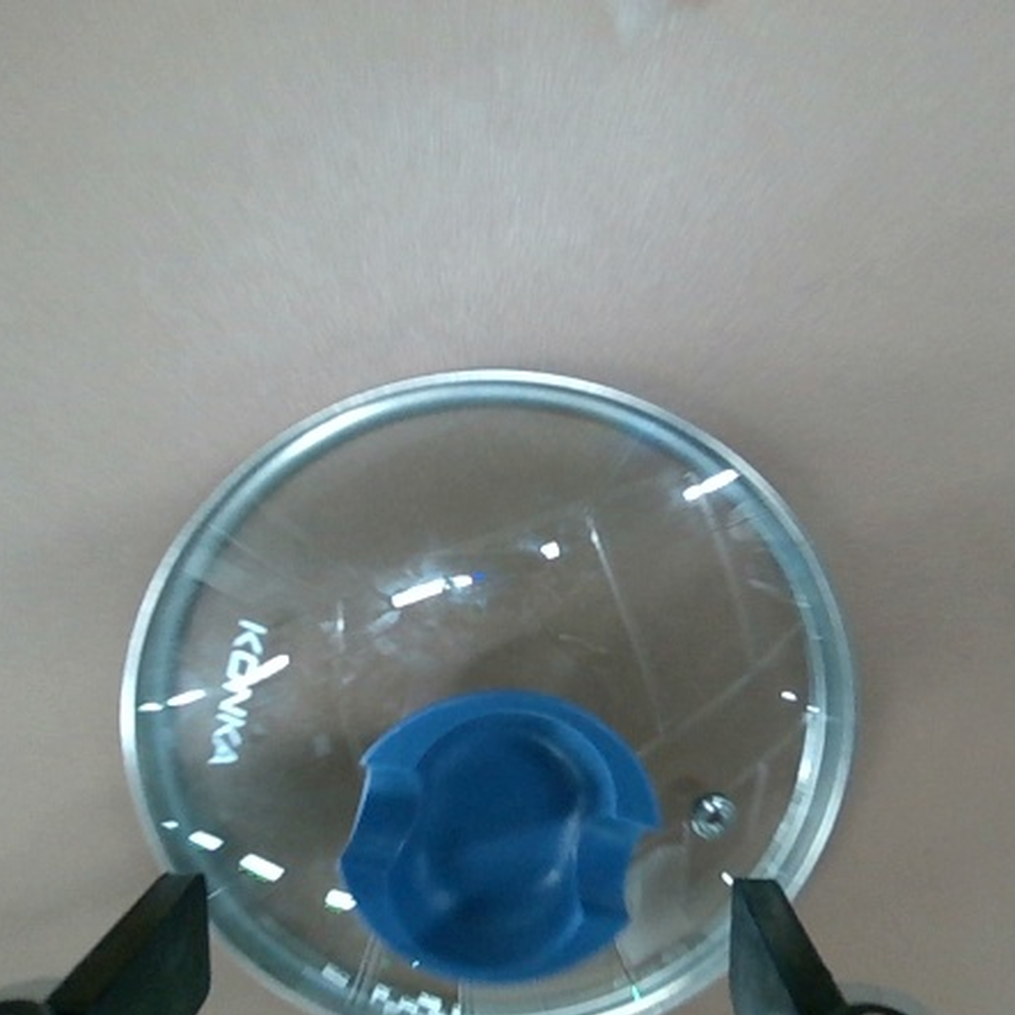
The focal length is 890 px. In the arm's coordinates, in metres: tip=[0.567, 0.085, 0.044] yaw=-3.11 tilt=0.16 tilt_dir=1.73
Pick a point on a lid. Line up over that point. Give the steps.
Lid: at (489, 677)
Going straight down, the gripper lands at: (474, 878)
Offset right in the picture ≈ 0.003 m
Offset up in the picture ≈ 0.021 m
Picture right, in the arm's axes = (cos(yaw), sin(yaw)) = (cos(-3.11), sin(-3.11)) = (-1.000, -0.032)
Picture up, in the arm's axes = (-sin(yaw), cos(yaw)) = (0.032, -1.000)
Move = offset right × picture right + offset up × picture up = 0.003 × (-1.000, -0.032) + 0.021 × (0.032, -1.000) = (-0.002, -0.021) m
Goal = tip + move = (0.567, 0.085) + (-0.002, -0.021) = (0.565, 0.064) m
Length of the move = √((-0.002)² + (-0.021)²) = 0.021 m
Lined up before the move (within 0.02 m)? 0.021 ≥ 0.02, so no
